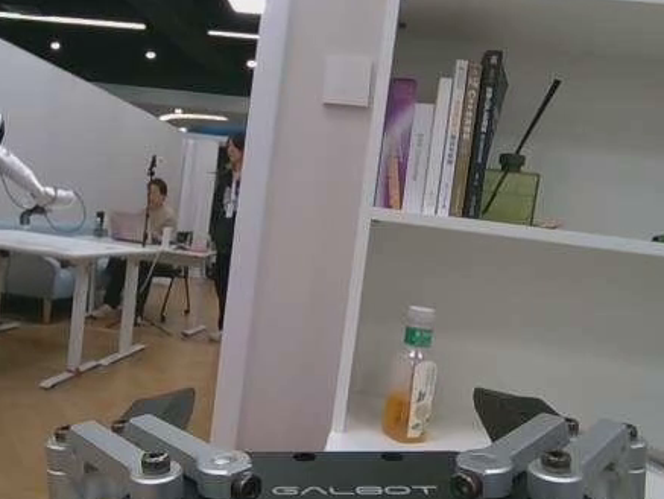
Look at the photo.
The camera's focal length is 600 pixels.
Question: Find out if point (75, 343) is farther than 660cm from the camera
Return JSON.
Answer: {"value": false}

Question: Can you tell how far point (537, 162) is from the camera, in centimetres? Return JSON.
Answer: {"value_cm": 109.5}

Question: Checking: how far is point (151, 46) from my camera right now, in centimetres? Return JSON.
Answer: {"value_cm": 660.9}

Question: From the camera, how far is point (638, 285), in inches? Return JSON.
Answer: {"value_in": 42.8}

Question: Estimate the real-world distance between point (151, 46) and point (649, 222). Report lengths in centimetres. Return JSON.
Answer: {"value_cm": 650.0}

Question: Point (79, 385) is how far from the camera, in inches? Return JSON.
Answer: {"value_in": 125.5}

